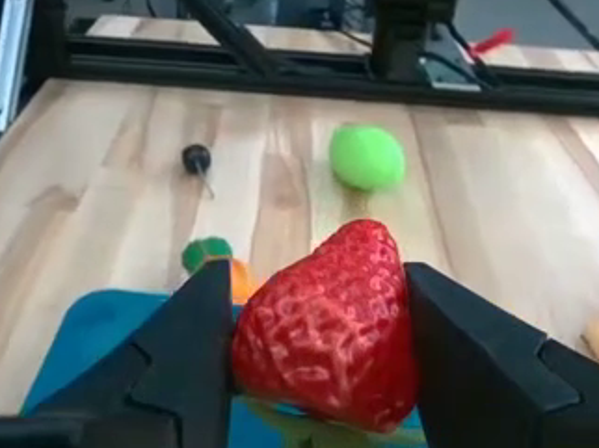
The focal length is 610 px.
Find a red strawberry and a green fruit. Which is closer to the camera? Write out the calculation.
Red strawberry: pixel (320, 339), depth ≈ 8.7 cm
Green fruit: pixel (365, 149), depth ≈ 47.7 cm
Compare the depths: 8.7 < 47.7
Answer: red strawberry
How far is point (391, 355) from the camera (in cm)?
8.9
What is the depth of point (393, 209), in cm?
47.7
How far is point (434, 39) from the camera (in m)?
0.64
